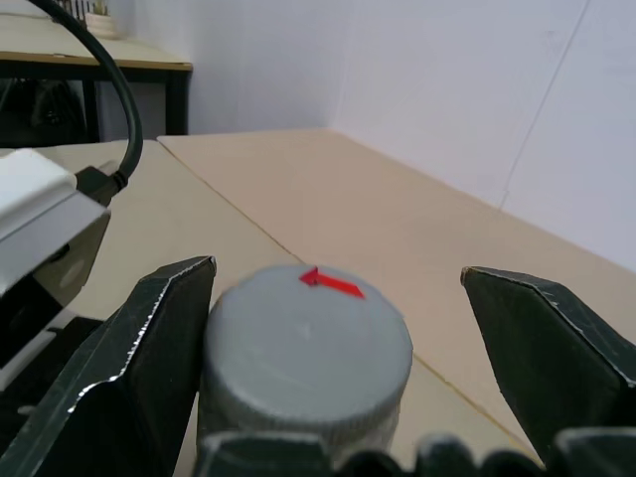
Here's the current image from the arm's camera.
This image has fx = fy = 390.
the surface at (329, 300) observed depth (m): 0.09
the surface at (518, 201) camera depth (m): 0.64
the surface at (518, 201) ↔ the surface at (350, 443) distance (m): 0.67
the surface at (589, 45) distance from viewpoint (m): 0.54
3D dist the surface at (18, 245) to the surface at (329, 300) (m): 0.07
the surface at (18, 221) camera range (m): 0.09
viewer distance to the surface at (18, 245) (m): 0.09
